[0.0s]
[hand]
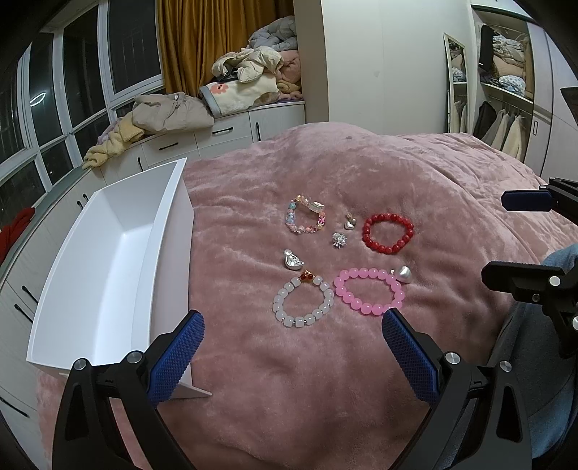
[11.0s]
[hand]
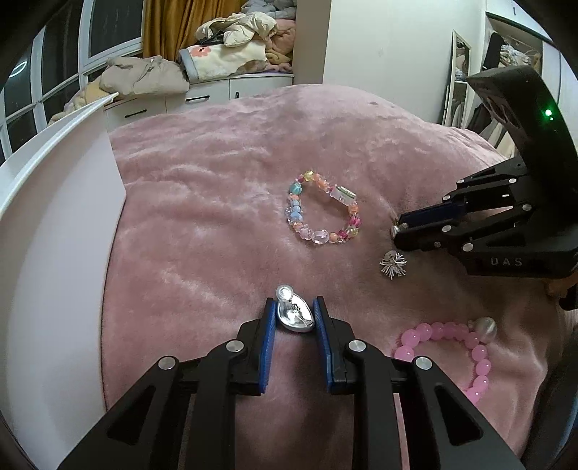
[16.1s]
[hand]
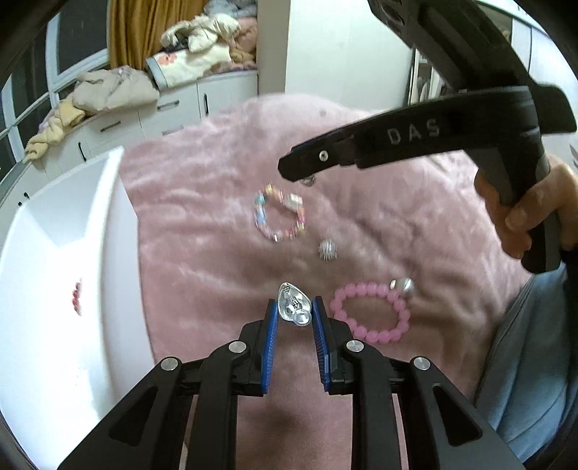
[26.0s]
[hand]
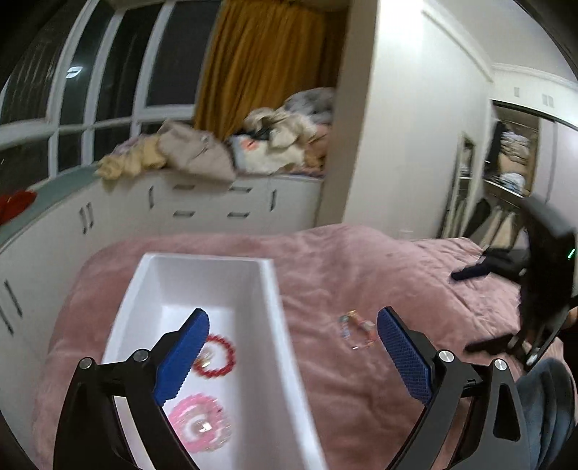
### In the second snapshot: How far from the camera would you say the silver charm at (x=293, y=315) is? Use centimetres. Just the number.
11.4

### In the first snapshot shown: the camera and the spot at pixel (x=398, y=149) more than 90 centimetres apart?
No

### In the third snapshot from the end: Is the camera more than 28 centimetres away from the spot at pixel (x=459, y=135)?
Yes

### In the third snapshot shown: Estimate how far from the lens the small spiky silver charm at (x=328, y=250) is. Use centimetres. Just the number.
23.5

